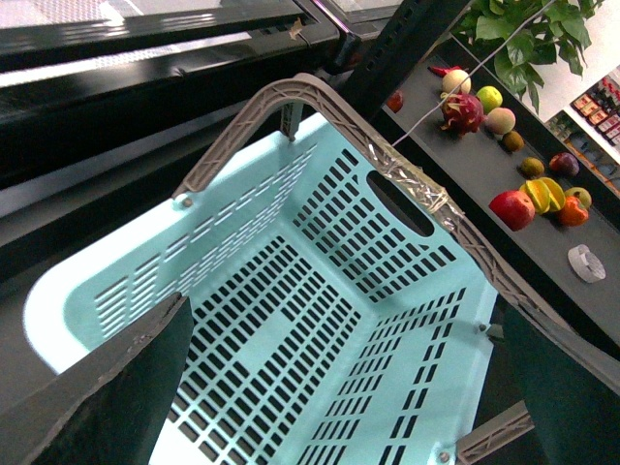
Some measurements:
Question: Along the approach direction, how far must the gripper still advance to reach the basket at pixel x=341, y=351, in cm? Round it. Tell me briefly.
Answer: 29 cm.

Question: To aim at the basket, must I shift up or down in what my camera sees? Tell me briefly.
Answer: Looks like down.

